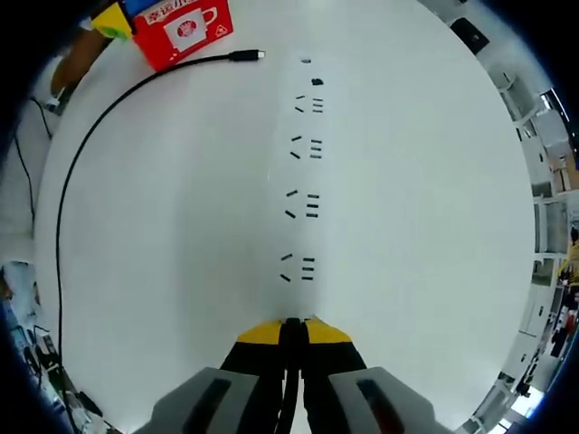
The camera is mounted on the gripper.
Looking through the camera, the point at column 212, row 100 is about 4.9 inches away.
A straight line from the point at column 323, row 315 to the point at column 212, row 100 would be 7.5 inches long.
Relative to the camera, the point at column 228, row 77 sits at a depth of 5.0 inches.
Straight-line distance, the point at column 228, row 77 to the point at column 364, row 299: 8.6 inches.
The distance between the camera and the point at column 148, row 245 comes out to 4.6 inches.
